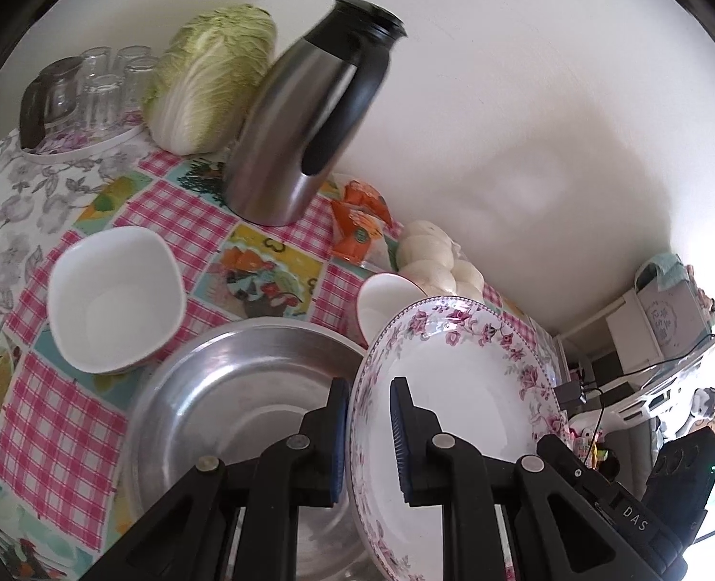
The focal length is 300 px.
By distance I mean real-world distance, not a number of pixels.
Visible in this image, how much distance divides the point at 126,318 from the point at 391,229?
0.40 metres

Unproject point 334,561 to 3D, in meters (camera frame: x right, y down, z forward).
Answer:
(-0.020, 0.205, 0.152)

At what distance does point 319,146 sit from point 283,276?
14.7 cm

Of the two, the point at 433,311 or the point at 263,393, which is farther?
the point at 263,393

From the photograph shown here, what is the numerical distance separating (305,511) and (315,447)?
0.16 m

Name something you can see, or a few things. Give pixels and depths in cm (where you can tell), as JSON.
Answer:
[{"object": "tray", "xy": [103, 147]}, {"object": "pale green cabbage", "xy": [208, 72]}, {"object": "white squarish bowl", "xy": [112, 297], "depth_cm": 19.2}, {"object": "wide shallow steel basin", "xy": [232, 389], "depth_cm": 19.3}]

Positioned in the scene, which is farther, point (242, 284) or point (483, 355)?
point (242, 284)

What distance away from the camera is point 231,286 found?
0.27m

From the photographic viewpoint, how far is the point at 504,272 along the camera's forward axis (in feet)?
1.95

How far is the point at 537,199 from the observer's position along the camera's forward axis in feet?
1.50

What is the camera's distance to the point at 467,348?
183 millimetres

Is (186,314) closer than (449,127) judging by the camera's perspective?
Yes

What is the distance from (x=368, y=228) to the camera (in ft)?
1.20

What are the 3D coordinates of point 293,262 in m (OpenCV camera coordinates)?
(-0.073, -0.032, 0.330)

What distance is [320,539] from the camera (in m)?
0.17

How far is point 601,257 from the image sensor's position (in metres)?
0.51

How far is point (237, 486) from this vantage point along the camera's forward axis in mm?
60

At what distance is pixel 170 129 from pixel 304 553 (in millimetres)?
436
